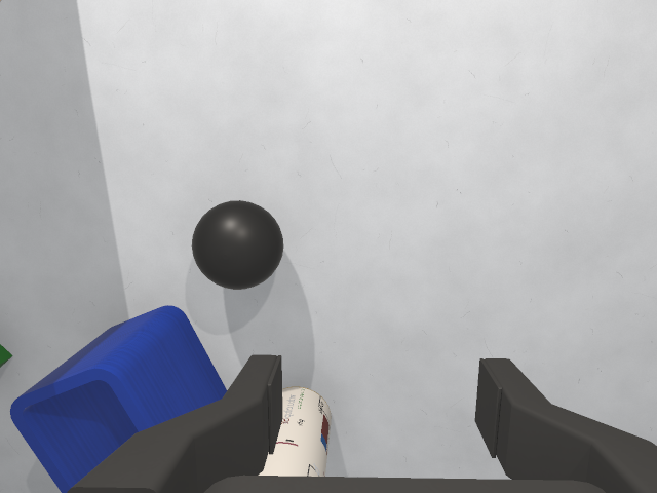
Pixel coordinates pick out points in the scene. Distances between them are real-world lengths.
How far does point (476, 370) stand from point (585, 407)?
0.090 metres

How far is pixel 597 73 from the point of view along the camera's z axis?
265mm

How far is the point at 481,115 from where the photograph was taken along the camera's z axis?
277mm

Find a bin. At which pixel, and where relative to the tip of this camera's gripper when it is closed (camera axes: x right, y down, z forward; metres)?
(142, 378), offset (-0.125, 0.030, 0.116)

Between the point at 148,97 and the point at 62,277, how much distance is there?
0.148m

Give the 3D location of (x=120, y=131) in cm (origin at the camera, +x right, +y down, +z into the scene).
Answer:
(-13.8, -7.7, 29.8)

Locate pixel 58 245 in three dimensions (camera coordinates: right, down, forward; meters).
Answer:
(-0.193, 0.000, 0.322)

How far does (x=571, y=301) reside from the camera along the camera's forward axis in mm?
303

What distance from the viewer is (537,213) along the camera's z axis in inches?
11.40

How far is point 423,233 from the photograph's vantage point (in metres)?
0.299

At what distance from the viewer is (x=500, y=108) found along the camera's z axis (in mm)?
275

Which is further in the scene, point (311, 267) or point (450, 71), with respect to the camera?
point (311, 267)

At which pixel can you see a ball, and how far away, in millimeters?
(237, 244), 254 millimeters

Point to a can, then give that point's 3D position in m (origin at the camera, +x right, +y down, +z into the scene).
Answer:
(301, 435), at (-0.017, 0.122, 0.280)

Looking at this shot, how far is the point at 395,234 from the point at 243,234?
0.350ft

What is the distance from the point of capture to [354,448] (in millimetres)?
346

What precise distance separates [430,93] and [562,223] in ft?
0.414

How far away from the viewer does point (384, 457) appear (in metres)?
0.347
